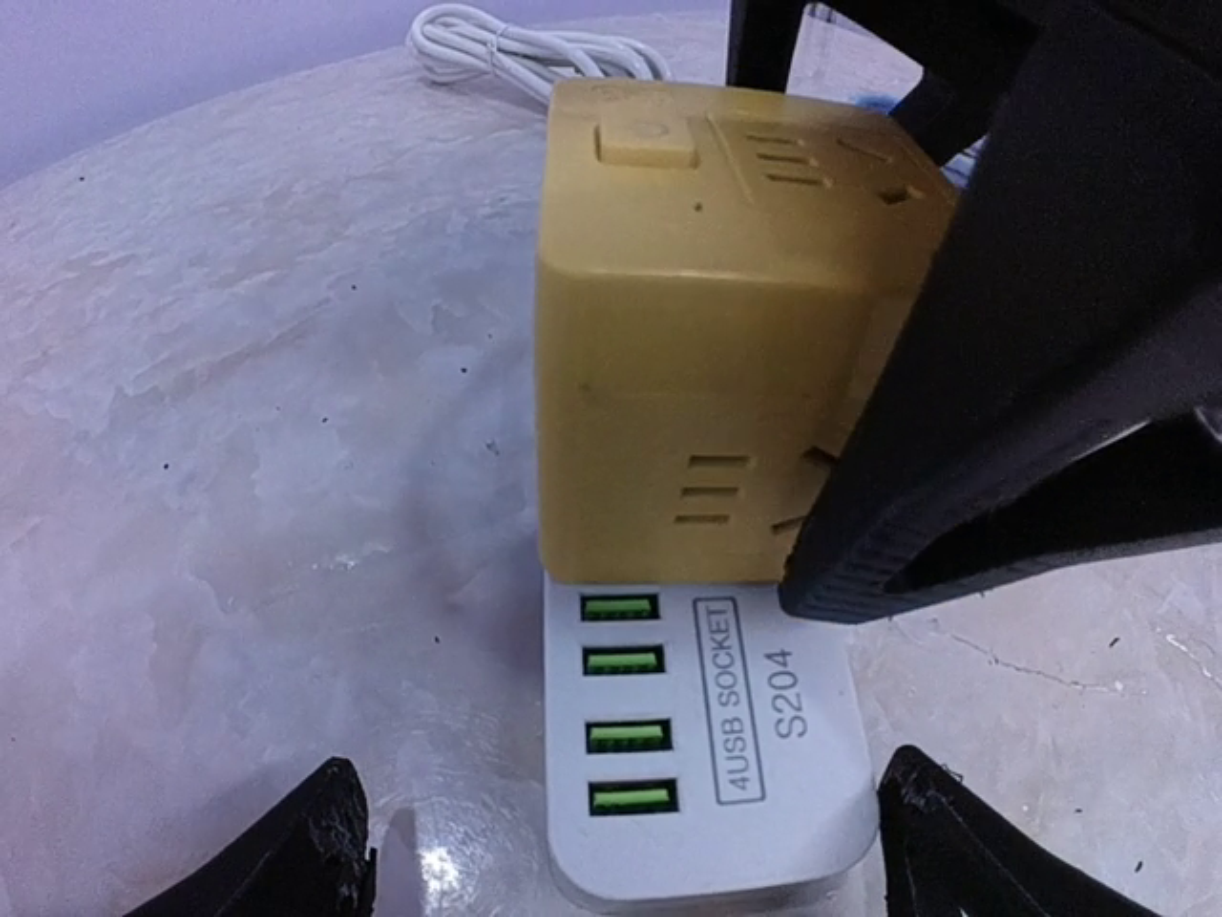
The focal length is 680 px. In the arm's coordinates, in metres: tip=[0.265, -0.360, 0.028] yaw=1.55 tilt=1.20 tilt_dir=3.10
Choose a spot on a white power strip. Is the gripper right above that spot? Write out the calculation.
White power strip: pixel (711, 774)
Spot straight below the gripper: (621, 793)
Gap right in the image ≈ 0.012 m
Gap up in the image ≈ 0.000 m
Image right, in the arm's axes = (cos(yaw), sin(yaw)) = (cos(1.55), sin(1.55)) = (0.021, 1.000)
Image up, in the arm's axes = (-sin(yaw), cos(yaw)) = (-1.000, 0.021)
Move = gap right · image right + gap up · image up = 0.012 · (0.021, 1.000) + 0.000 · (-1.000, 0.021) = (0.000, 0.012) m
New position = tip + move = (0.265, -0.360) + (0.000, 0.012) = (0.265, -0.348) m
Distance to move = √(0.000² + 0.012²) = 0.012 m
Lined up (within 0.02 m)? 0.012 < 0.02, so yes
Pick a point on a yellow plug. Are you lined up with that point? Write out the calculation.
Yellow plug: pixel (739, 239)
Spot straight below the gripper: (621, 793)
Gap right in the image ≈ 0.009 m
Gap up in the image ≈ 0.034 m
Image right, in the arm's axes = (cos(yaw), sin(yaw)) = (cos(1.55), sin(1.55)) = (0.021, 1.000)
Image up, in the arm's axes = (-sin(yaw), cos(yaw)) = (-1.000, 0.021)
Move = gap right · image right + gap up · image up = 0.009 · (0.021, 1.000) + 0.034 · (-1.000, 0.021) = (-0.034, 0.010) m
New position = tip + move = (0.265, -0.360) + (-0.034, 0.010) = (0.231, -0.350) m
Distance to move = √((-0.034)² + 0.010²) = 0.035 m
Lined up (within 0.02 m)? 0.035 ≥ 0.02, so no
